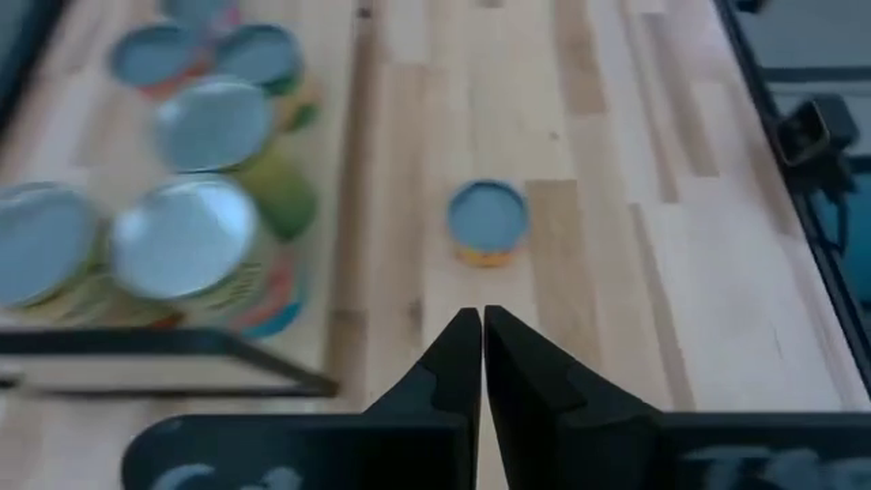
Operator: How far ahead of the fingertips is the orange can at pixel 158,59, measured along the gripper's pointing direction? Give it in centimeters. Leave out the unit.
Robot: 26.3
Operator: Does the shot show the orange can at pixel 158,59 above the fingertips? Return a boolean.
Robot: True
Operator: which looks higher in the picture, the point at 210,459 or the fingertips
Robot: The fingertips
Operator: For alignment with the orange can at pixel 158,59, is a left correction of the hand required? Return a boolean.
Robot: True
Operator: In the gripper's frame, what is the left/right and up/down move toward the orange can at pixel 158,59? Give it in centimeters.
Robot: left: 22.4; up: 7.8
